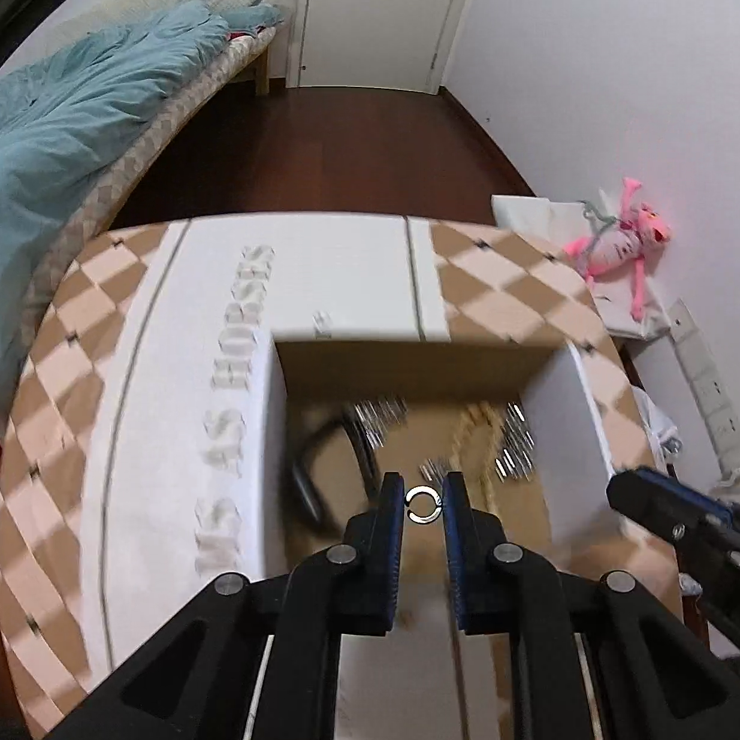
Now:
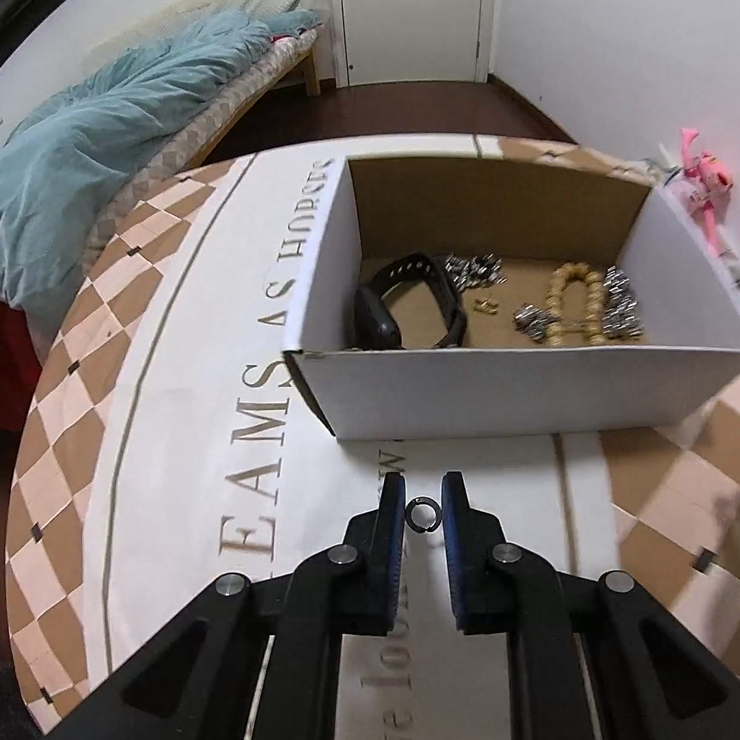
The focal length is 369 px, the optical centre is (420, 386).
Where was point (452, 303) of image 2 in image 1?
[366, 461]
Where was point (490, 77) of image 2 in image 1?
[441, 90]
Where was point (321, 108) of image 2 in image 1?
[267, 110]
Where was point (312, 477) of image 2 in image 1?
hidden
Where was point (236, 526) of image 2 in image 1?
hidden
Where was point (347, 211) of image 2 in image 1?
[276, 391]
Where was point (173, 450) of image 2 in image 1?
[149, 573]
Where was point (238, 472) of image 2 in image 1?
hidden
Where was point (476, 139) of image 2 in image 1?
[409, 224]
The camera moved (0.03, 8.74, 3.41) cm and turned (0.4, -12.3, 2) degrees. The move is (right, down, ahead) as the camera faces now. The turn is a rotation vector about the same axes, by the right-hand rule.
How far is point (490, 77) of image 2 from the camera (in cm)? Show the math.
Same point in image 1: (441, 90)
Lens distortion: too large to triangulate
Depth ≈ 167.4 cm
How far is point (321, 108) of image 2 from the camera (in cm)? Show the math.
Same point in image 1: (267, 110)
Lens distortion: too large to triangulate
Depth ≈ 145.3 cm
